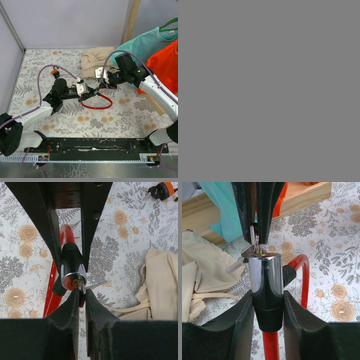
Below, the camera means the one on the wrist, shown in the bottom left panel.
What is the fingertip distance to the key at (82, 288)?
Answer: 0.2 inches.
